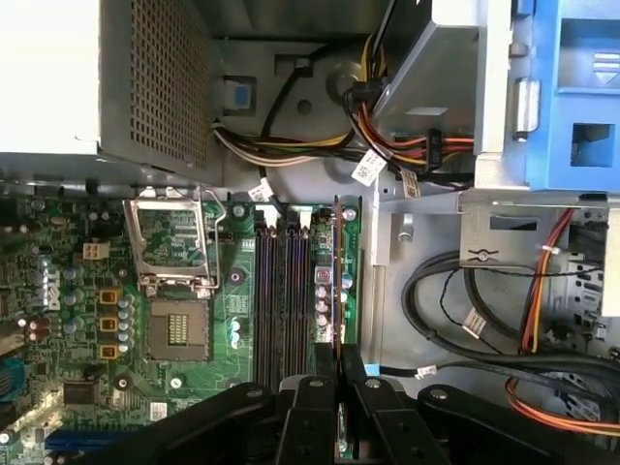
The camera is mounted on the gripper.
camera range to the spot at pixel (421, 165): 22.8 centimetres.
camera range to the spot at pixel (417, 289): 27.0 centimetres.
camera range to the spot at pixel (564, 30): 9.7 centimetres.
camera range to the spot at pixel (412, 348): 27.1 centimetres.
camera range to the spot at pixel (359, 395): 10.8 centimetres.
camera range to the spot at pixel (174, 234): 25.2 centimetres.
